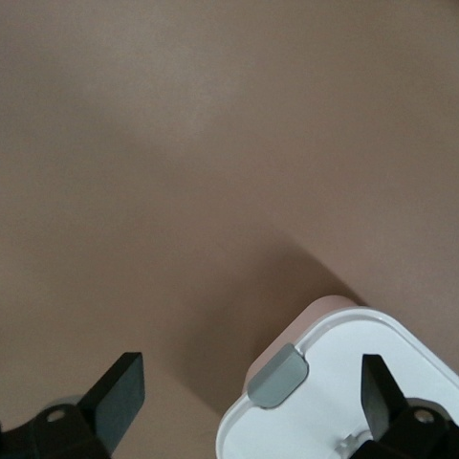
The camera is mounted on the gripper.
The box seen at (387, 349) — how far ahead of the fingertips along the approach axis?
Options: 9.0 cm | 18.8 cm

18.8 cm

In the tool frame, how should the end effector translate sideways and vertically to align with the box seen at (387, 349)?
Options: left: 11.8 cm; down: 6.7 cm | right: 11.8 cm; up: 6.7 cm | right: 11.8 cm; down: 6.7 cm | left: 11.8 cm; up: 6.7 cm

right: 11.8 cm; down: 6.7 cm

